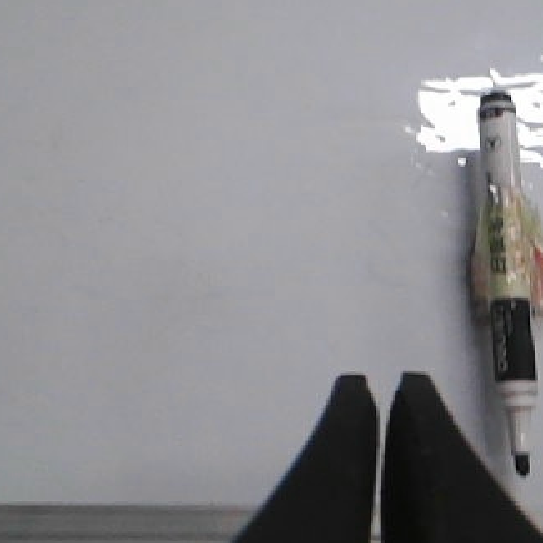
Prompt: side-to-side offset of the marker from fingertips
In cm, please.
Response: 4.9 centimetres right, more or less.

Prompt: Give the along-axis distance from the fingertip plane to the marker. In cm, please.
Response: Roughly 16.7 centimetres ahead of the tips.

